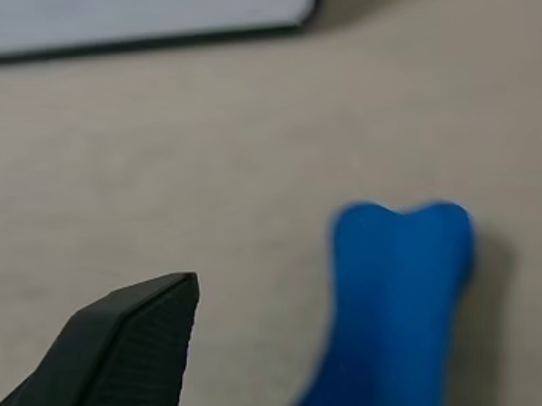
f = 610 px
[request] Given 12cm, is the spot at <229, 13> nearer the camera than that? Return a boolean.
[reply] false
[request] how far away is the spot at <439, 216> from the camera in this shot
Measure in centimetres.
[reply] 15.8
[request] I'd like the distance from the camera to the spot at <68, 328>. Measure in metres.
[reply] 0.077
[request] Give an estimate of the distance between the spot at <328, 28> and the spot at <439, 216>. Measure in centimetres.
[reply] 10.1
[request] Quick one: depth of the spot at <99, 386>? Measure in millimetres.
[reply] 66
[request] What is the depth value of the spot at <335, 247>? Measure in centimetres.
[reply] 16.3
